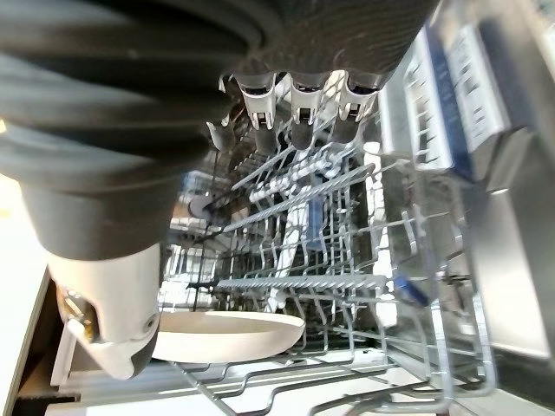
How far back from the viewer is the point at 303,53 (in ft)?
0.25

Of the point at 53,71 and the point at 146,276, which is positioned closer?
the point at 53,71

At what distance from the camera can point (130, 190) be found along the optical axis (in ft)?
0.19

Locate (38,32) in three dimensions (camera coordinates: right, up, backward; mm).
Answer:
(-33, 27, -39)

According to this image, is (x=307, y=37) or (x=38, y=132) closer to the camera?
(x=38, y=132)

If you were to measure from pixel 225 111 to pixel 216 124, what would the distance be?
0.09m

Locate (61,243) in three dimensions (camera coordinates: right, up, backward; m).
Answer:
(-0.047, -0.005, -0.063)

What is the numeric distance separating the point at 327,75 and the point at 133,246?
0.314ft

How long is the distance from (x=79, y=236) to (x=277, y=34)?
64 mm

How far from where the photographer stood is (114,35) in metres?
0.04

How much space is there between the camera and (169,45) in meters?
0.05

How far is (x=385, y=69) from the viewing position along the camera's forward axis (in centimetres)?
8.6

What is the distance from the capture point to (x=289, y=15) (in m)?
0.06

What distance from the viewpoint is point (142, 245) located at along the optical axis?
2.79 inches

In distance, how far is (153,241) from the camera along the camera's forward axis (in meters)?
0.07

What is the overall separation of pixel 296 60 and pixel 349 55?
0.59 inches

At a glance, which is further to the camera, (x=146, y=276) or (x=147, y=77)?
(x=146, y=276)

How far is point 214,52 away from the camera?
5.2cm

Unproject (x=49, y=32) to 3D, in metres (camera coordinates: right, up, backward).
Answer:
(-0.031, 0.027, -0.039)

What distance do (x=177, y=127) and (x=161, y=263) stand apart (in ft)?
0.16

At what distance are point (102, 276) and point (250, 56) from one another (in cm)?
6.6
